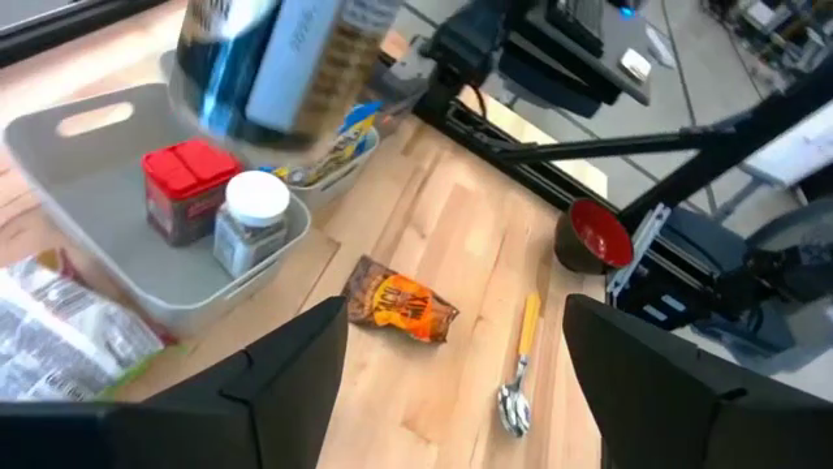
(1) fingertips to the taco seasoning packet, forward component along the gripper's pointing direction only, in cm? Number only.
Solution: 29.3
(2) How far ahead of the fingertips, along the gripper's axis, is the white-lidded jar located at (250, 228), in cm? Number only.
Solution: 20.7
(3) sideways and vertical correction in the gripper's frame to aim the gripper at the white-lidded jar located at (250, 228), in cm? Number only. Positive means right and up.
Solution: (-14.0, -4.7)
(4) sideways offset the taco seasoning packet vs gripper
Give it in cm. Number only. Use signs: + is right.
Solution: -4.0
